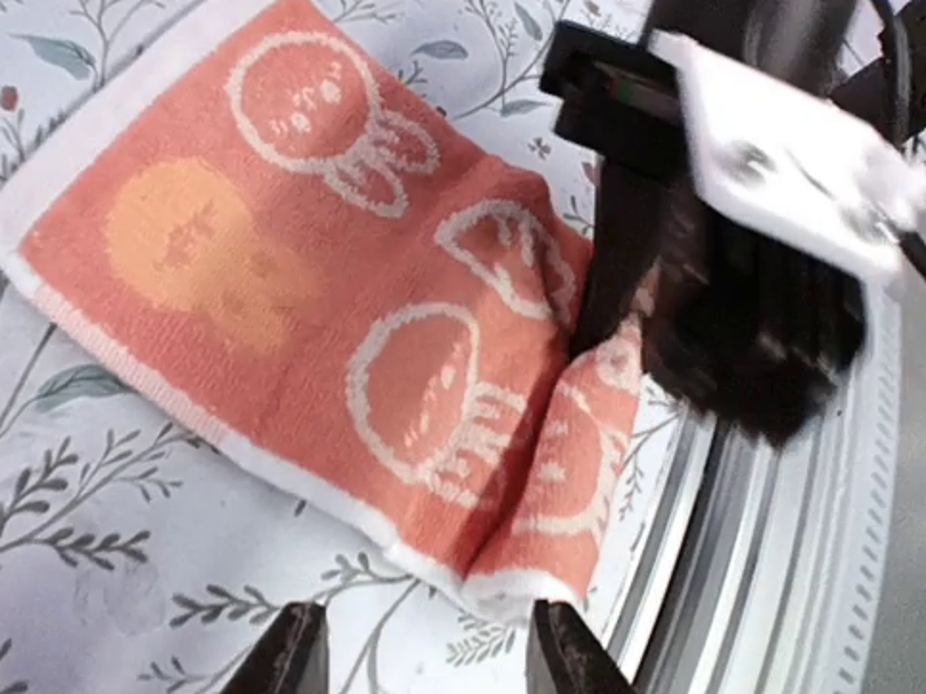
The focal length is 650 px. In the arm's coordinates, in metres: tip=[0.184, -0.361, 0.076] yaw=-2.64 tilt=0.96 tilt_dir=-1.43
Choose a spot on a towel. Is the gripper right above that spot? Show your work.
Towel: pixel (255, 227)
Going straight down, the gripper lands at: (305, 607)
Offset right in the image ≈ -0.024 m
Offset up in the image ≈ 0.098 m
Image right, in the arm's axes = (cos(yaw), sin(yaw)) = (cos(-2.64), sin(-2.64)) = (-0.877, -0.481)
Image up, in the arm's axes = (-sin(yaw), cos(yaw)) = (0.481, -0.877)
Move = offset right × image right + offset up × image up = -0.024 × (-0.877, -0.481) + 0.098 × (0.481, -0.877) = (0.068, -0.074) m
Goal = tip + move = (0.184, -0.361) + (0.068, -0.074) = (0.252, -0.435) m
Length of the move = √(0.068² + (-0.074)²) = 0.100 m
Lined up (within 0.02 m)? 0.100 ≥ 0.02, so no
